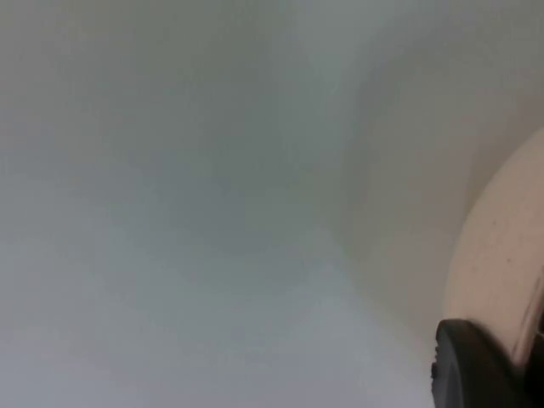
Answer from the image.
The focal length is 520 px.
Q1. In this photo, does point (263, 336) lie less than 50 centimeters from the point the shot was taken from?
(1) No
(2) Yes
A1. 2

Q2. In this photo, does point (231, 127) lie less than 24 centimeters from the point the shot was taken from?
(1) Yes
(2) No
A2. 1

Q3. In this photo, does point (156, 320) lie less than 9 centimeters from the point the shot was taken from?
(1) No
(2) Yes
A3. 1

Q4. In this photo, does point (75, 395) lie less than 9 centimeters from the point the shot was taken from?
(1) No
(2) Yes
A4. 1

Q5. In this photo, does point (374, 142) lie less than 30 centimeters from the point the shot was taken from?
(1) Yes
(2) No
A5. 1

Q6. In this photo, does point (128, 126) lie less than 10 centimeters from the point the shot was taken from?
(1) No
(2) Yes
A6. 1

